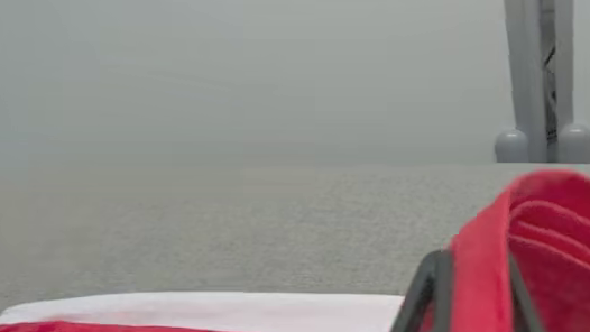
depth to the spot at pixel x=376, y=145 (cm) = 64.6
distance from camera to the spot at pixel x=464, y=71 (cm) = 55.7
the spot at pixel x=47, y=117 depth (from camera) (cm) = 83.0
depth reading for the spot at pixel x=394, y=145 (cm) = 63.7
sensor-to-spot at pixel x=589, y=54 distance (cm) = 49.7
